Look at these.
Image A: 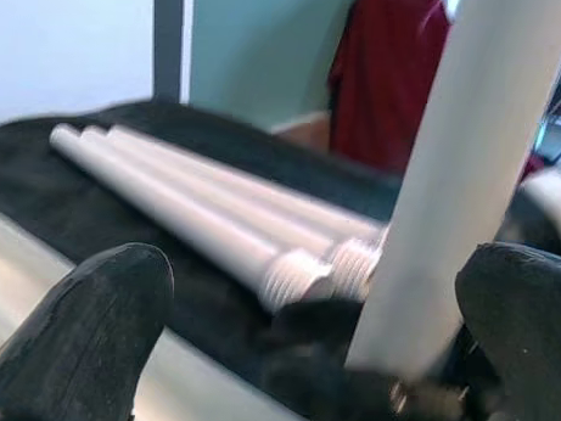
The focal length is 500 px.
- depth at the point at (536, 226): 15.9 cm
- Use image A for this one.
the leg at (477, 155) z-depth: 14.8 cm
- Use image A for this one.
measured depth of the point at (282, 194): 44.9 cm
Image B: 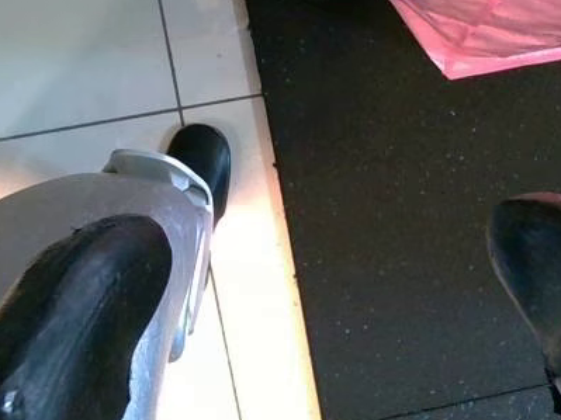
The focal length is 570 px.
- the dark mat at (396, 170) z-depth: 60.2 cm
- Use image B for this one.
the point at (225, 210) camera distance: 61.3 cm
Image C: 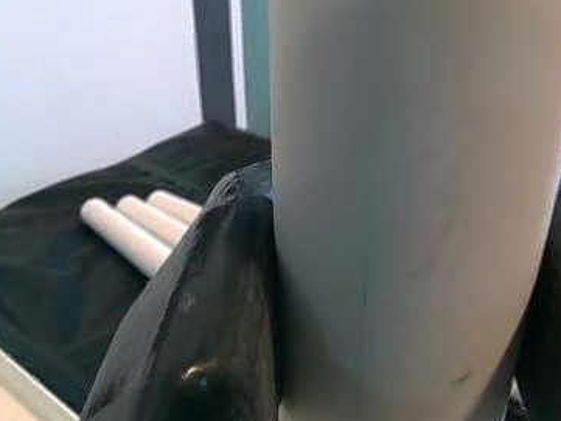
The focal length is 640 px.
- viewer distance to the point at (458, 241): 6.0 cm
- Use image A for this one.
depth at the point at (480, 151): 14.8 cm
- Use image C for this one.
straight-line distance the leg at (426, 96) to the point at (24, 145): 72.4 cm
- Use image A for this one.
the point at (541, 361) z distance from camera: 7.4 cm
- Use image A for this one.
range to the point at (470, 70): 14.5 cm
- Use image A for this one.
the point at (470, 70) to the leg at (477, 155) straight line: 2.5 cm
